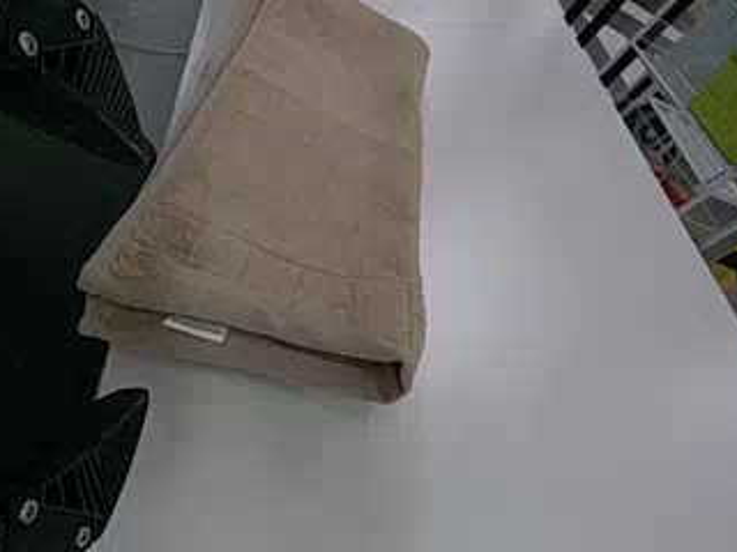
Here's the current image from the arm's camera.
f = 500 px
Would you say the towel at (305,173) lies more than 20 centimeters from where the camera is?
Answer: yep
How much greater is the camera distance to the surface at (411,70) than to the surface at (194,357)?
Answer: approx. 24.5 centimeters
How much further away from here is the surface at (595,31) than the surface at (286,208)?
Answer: approx. 209.6 centimeters
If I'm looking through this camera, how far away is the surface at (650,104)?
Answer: approx. 217.1 centimeters
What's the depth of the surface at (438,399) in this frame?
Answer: approx. 30.7 centimeters
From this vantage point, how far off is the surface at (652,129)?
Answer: approx. 227.0 centimeters
